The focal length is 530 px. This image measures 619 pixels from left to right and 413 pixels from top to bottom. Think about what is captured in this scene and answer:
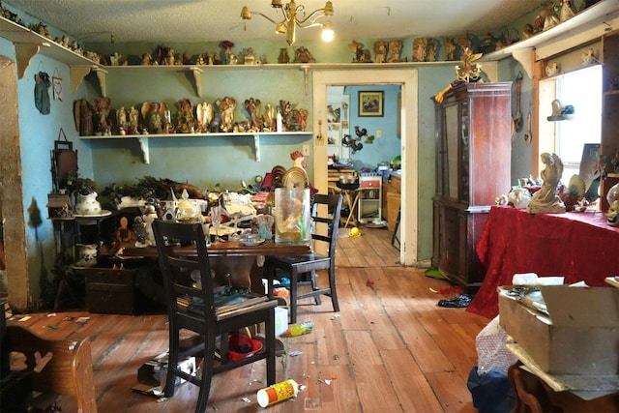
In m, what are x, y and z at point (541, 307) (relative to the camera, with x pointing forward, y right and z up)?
(1.82, 0.80, -0.35)

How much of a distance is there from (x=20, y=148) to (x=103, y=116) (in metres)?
1.23

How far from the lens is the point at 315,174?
541 centimetres

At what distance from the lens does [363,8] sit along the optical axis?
166 inches

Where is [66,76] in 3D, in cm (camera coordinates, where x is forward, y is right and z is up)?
(480, -222, 118)

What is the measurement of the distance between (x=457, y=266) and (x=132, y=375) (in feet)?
9.27

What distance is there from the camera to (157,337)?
3537 mm

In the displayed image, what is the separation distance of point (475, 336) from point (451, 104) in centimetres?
213

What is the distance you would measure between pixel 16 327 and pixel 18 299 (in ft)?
10.5

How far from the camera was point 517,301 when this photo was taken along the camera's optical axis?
6.32ft

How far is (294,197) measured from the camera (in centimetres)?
301

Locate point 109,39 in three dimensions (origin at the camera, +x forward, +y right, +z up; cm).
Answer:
(508, -193, 162)

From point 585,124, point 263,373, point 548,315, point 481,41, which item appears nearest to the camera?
point 548,315

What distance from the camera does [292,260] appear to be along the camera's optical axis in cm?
379

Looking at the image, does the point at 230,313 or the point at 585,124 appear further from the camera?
the point at 585,124

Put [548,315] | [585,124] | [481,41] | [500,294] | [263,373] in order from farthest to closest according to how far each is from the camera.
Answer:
[481,41], [585,124], [263,373], [500,294], [548,315]

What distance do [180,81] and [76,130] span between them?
1095 mm

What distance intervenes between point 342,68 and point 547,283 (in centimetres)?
359

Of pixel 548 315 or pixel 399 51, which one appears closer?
pixel 548 315

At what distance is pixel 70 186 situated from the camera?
178 inches

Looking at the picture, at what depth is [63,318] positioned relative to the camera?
156 inches

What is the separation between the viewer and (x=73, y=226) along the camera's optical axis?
4766mm

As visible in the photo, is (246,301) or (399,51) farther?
(399,51)
